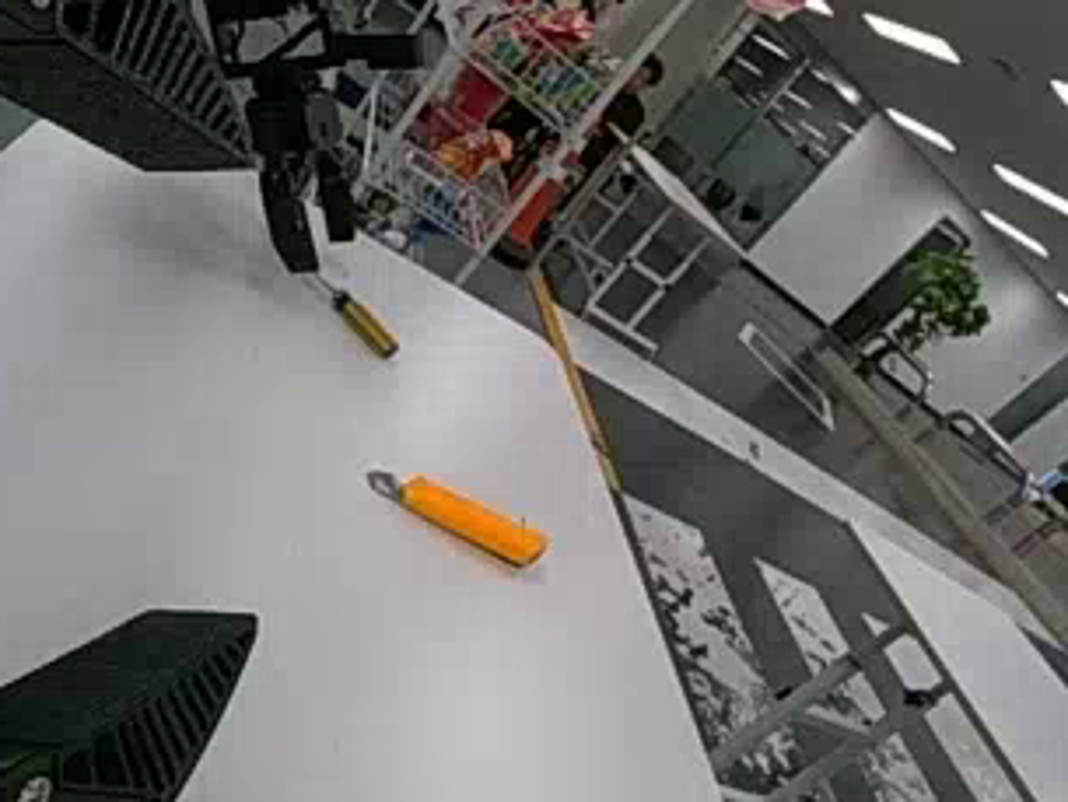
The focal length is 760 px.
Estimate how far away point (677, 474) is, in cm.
307.1
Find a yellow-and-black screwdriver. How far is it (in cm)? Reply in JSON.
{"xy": [351, 309], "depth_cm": 69.8}
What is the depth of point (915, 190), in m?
7.126
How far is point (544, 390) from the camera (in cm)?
88.1
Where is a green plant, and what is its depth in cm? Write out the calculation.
Position in the image: (943, 309)
Edges: (922, 254), (945, 335)
Size in pixels = sqrt((945 - 922)**2 + (335 - 254)**2) = 84 px
True size ~ 81.9 cm
Depth = focal length * true size / size in pixels = 760 * 81.9 / 84 = 741.0 cm
